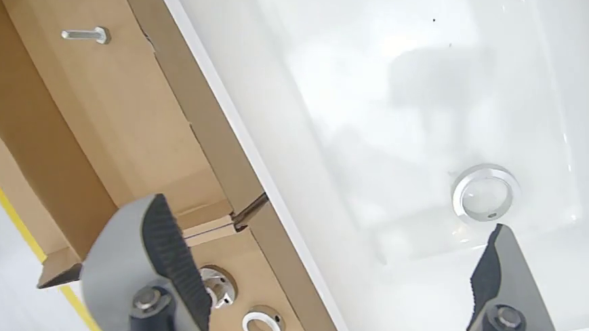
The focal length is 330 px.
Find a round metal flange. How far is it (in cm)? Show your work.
Location: (486, 189)
Edges: (455, 214), (509, 173)
Size in the image = √((509 - 455)² + (214 - 173)²) = 68 px
Actual size ≈ 4.9 cm
Distance from the camera = focal length · actual size / size in the image = 330 · 4.9 / 68 = 23.8 cm
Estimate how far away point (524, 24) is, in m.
0.207
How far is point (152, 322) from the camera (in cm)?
7.2
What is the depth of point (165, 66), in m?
0.221
